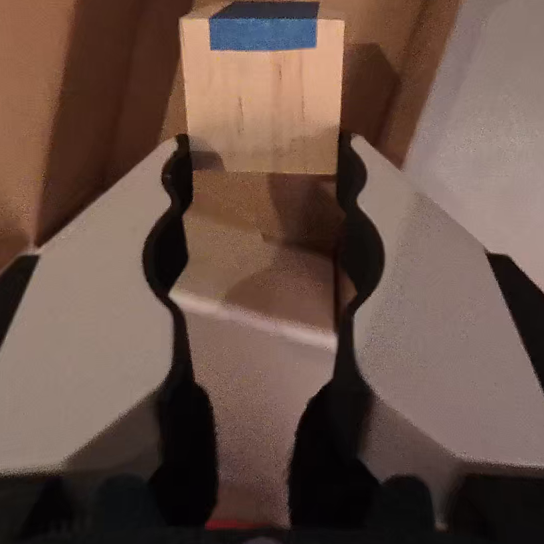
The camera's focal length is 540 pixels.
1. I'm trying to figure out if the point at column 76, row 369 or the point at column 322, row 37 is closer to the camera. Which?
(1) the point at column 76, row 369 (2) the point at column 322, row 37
1
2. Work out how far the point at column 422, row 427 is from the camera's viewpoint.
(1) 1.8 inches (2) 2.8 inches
2
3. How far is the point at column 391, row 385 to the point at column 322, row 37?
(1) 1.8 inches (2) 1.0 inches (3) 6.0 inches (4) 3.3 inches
4
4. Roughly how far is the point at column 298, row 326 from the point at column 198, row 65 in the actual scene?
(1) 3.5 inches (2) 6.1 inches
1
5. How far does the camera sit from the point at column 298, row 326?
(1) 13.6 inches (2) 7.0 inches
2
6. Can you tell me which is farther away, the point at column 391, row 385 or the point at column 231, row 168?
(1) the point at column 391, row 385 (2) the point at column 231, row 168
2
